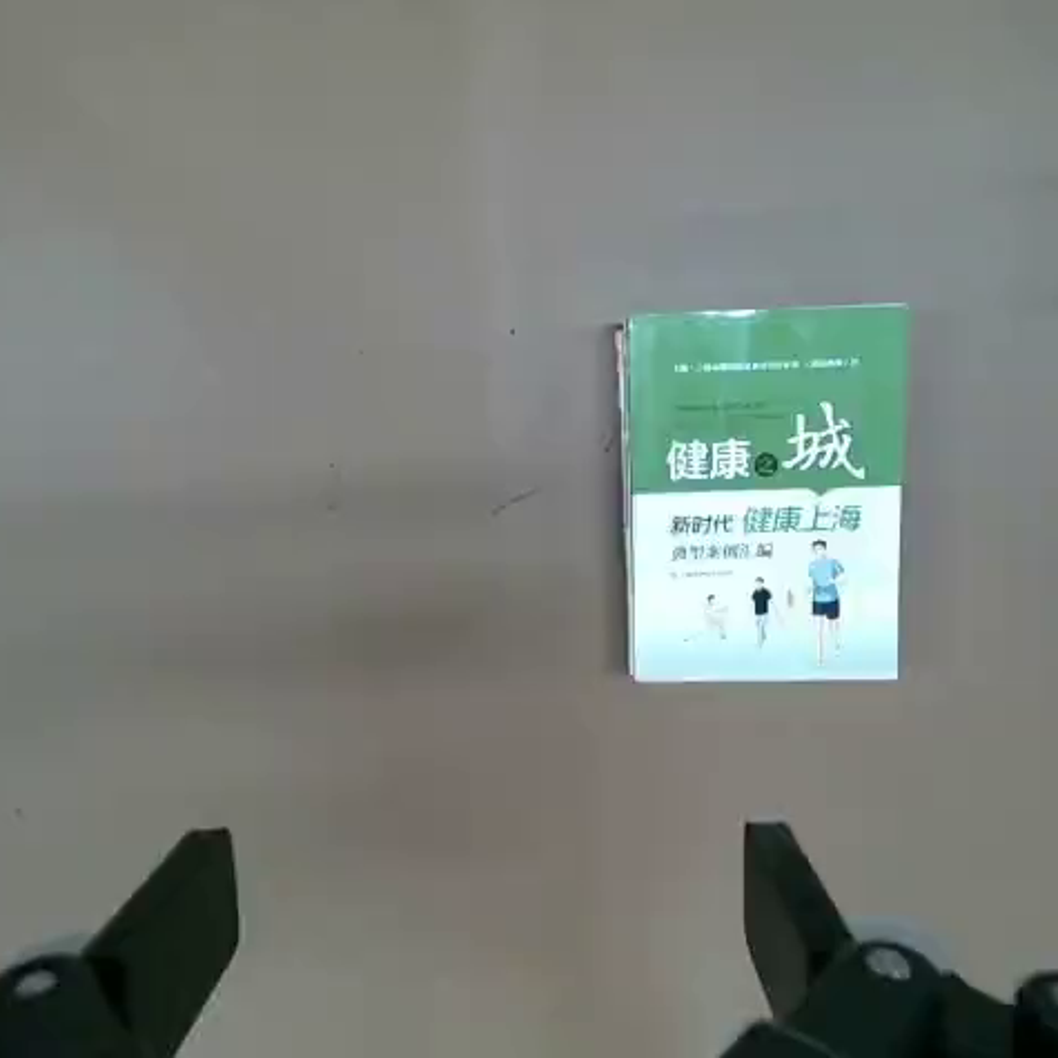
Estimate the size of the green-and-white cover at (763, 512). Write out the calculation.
Real size: about 23.7 cm
Opposite edges: (763, 312), (763, 680)
Size in pixels = 680 - 312 = 368 px
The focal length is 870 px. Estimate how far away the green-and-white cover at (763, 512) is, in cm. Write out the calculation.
Distance = focal length * real size / size in pixels = 870 * 23.7 / 368 = 56.0 cm
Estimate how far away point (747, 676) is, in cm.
57.2
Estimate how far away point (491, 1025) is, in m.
0.664
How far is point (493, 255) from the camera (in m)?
0.573
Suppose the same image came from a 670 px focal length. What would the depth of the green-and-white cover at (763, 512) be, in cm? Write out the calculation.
Distance = focal length * real size / size in pixels = 670 * 23.7 / 368 = 43.1 cm
